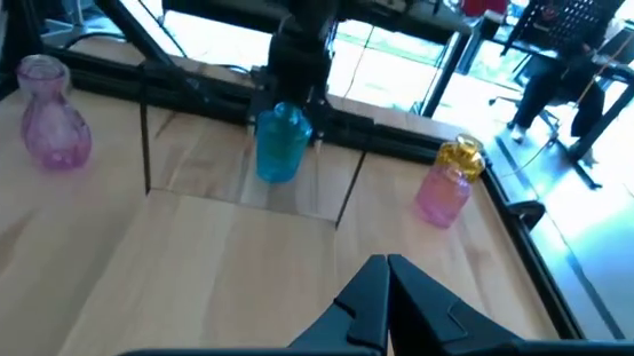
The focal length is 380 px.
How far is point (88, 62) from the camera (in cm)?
56.1
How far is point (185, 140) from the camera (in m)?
0.525
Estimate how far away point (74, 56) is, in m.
0.560
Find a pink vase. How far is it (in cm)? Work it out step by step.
Position in the image: (55, 131)
Edge pixels: (49, 56), (59, 169)
Apparent span = √((59 − 49)² + (169 − 56)²) = 113 px
Physical span ≈ 11.6 cm
Distance = focal length × physical span / apparent span = 380 × 11.6 / 113 = 39.0 cm
